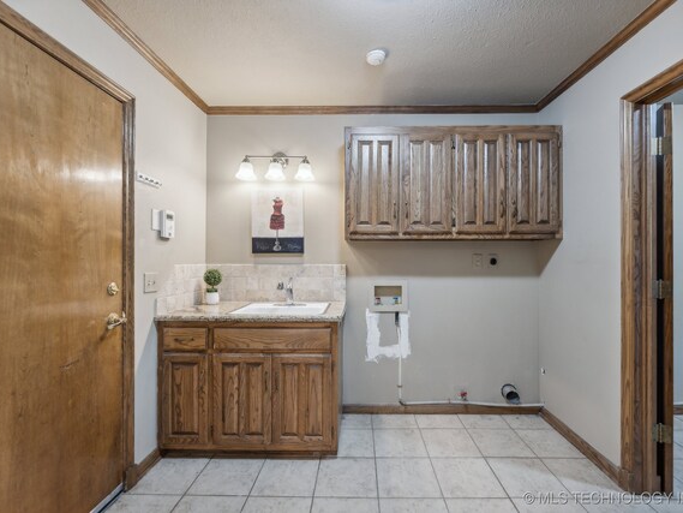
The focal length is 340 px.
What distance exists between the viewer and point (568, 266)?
88.4 inches

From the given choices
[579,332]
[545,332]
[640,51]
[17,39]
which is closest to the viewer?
[17,39]

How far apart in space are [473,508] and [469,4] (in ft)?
7.92

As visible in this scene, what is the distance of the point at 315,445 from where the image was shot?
2.05m

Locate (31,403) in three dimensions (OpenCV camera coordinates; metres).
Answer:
(-1.17, 0.56, 1.35)

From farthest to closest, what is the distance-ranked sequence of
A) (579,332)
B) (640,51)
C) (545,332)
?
(545,332)
(579,332)
(640,51)

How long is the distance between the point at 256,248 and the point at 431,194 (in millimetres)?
1407

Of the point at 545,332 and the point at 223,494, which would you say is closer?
the point at 223,494

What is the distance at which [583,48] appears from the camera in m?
1.88

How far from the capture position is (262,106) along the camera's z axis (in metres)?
2.69

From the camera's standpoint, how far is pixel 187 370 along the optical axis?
210cm

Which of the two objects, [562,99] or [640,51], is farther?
[562,99]

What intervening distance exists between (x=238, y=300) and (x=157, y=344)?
27.7 inches

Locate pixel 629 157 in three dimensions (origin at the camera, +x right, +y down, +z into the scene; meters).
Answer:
(1.51, -0.52, 1.71)

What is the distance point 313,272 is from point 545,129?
6.43 feet

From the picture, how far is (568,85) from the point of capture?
87.6 inches

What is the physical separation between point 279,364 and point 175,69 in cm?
195

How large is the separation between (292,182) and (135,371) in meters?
1.65

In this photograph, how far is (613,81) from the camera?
5.98ft

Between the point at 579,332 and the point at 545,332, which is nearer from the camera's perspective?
the point at 579,332

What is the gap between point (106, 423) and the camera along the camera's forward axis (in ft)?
5.70

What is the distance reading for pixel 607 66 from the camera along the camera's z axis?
1863mm

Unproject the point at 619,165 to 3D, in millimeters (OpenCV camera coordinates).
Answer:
(1513, -494, 1775)
